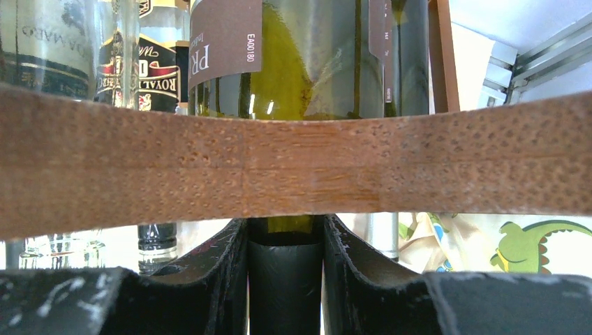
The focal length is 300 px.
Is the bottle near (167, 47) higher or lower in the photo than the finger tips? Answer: In the photo, the bottle near (167, 47) appears higher than the finger tips.
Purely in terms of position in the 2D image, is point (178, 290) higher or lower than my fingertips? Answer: In the 2D image, point (178, 290) appears lower than the fingertips.
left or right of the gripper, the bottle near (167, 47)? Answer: Confirmed: left.
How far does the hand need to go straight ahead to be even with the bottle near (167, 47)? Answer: Close to 12.5 centimeters.
